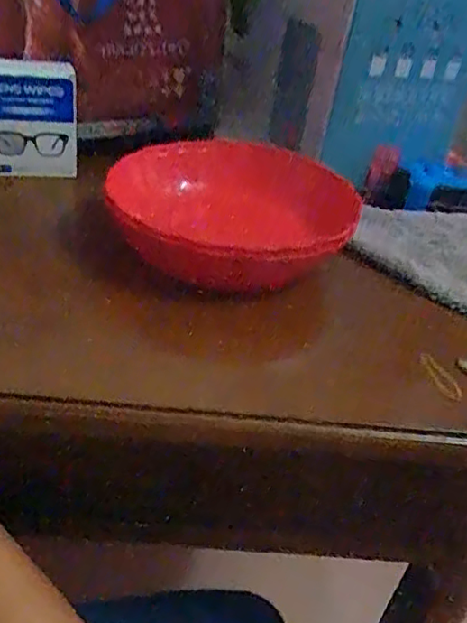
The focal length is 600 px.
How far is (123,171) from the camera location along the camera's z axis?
531 millimetres

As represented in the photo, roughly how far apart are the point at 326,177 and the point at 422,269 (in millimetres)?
122

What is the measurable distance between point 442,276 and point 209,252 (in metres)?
0.226

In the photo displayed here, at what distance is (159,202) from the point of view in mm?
583

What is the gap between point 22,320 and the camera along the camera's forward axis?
67.3 centimetres

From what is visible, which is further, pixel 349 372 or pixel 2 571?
pixel 349 372

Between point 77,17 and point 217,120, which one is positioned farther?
point 217,120

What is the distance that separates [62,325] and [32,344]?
4.4 cm

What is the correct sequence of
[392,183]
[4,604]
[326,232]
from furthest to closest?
[392,183] → [326,232] → [4,604]

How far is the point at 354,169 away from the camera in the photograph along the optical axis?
737 millimetres

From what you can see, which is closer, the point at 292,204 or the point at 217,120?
the point at 292,204

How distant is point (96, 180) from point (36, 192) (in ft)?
0.348

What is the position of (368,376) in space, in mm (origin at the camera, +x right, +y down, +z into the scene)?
(138, 67, 622)

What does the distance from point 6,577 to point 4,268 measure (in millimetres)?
387

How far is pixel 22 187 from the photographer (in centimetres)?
63.1

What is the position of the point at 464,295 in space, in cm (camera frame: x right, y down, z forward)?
(20.4, -1.2, 55.0)

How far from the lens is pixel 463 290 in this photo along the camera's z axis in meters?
0.556

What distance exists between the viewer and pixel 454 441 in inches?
15.68

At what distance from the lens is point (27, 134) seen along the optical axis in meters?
0.614

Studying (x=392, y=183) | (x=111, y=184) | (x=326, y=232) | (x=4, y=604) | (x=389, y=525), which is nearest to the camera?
(x=4, y=604)

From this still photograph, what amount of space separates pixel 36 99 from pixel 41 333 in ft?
0.811

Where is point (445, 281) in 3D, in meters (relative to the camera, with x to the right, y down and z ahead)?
(0.192, -0.026, 0.565)

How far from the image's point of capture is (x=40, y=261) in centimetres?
65.5
